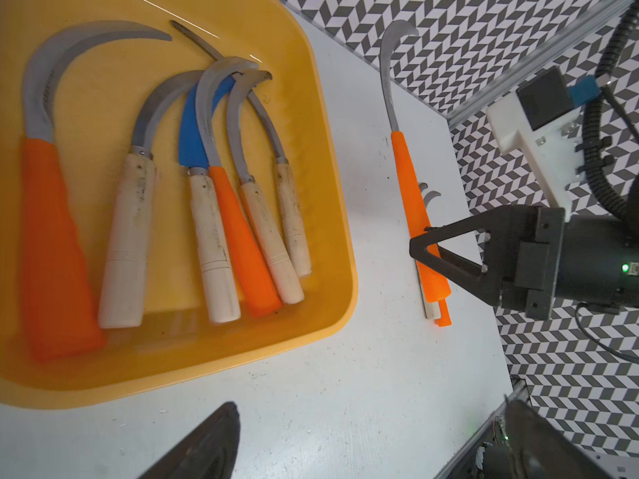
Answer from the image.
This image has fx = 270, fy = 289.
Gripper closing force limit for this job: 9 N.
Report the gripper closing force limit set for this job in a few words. 9 N
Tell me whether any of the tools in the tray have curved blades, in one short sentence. Yes, several of them have curved blades.
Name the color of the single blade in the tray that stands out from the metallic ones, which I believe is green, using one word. Blue
depth of the yellow storage box at (324, 138) relative to the surface at (68, 391), how much more
Measure in mm. 157
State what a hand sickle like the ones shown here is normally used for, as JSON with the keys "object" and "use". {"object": "hand sickle", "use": "cutting grass or harvesting crops"}
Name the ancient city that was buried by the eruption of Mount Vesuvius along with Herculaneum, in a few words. Pompeii
